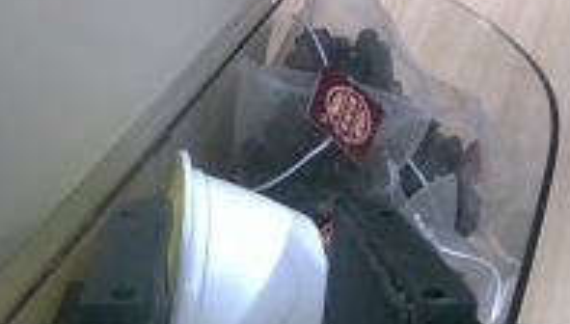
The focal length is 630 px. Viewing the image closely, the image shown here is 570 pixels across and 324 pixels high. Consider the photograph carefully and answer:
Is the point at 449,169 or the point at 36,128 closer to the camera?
the point at 36,128

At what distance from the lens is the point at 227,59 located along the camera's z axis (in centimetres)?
15.7

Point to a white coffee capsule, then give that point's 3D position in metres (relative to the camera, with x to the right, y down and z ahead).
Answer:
(241, 296), at (-0.007, 0.021, 0.098)

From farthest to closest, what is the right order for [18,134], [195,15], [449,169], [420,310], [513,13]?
1. [513,13]
2. [449,169]
3. [195,15]
4. [18,134]
5. [420,310]

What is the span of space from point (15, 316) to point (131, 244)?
0.02m

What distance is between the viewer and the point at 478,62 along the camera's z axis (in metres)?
0.19

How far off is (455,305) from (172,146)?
0.07 meters

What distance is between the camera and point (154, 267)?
8.1cm

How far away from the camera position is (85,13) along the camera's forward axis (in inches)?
4.10

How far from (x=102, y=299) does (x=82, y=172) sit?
34 millimetres

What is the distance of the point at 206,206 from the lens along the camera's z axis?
108mm

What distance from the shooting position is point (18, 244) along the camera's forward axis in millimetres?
97

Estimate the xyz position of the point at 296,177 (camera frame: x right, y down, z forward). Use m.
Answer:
(0.002, 0.004, 0.161)

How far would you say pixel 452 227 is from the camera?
0.16m

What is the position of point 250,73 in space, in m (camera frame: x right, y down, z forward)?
(-0.009, -0.022, 0.158)

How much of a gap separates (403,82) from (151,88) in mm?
86

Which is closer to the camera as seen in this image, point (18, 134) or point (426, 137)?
point (18, 134)

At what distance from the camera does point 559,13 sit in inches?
16.28
